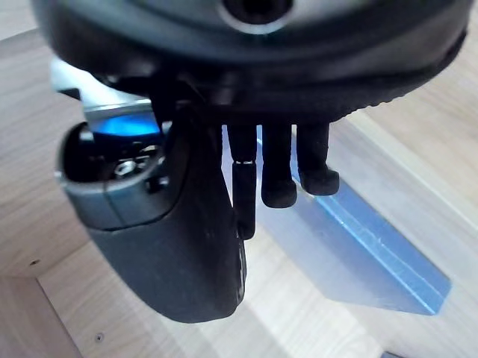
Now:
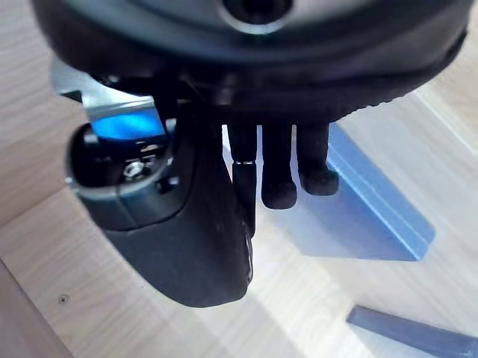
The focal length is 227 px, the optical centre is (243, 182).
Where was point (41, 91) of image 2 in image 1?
hidden
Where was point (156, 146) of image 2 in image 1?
on the gripper
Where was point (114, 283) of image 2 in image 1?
[144, 322]
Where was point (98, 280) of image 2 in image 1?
[130, 319]
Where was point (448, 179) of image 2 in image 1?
[450, 242]
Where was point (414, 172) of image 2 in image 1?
[418, 233]
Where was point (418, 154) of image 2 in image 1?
[418, 217]
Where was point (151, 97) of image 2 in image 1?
on the gripper
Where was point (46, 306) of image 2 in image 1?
[84, 343]
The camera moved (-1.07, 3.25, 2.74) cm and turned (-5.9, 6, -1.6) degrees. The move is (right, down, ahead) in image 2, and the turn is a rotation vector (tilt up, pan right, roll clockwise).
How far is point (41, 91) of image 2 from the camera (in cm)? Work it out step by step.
In image 1: hidden, so can't triangulate
Depth by eye ≈ 24.1 cm
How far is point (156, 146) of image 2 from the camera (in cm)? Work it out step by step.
In image 1: it moves with the camera, so can't triangulate
Depth by eye ≈ 5.8 cm
